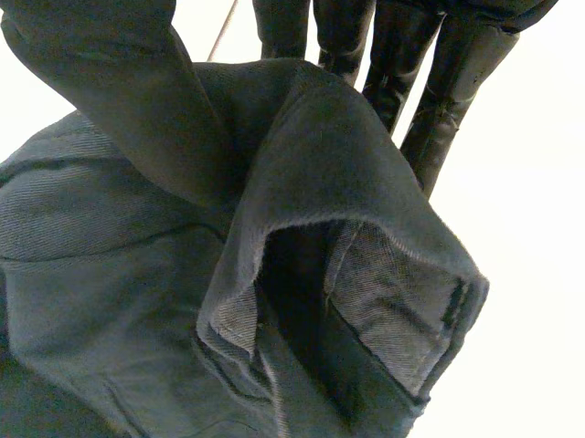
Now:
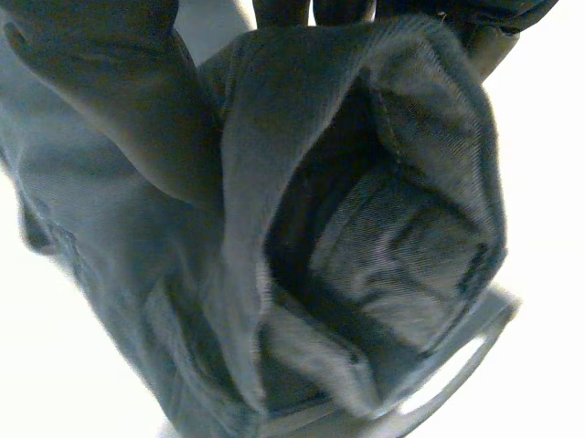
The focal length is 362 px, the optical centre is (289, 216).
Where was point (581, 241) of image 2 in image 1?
[553, 342]
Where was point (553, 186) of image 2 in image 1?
[523, 282]
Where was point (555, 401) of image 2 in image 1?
out of view
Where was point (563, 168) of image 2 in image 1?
[532, 264]
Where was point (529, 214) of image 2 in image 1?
[500, 309]
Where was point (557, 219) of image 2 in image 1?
[528, 316]
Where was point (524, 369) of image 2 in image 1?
out of view
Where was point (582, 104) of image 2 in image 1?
[547, 202]
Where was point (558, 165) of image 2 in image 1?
[527, 261]
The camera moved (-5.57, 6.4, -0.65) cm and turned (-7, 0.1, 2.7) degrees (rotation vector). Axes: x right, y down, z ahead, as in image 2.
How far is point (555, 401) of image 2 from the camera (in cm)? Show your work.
In image 1: out of view, so can't triangulate
Depth ≈ 46.5 cm
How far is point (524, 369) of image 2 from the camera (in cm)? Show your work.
In image 1: out of view, so can't triangulate
Depth ≈ 49.1 cm
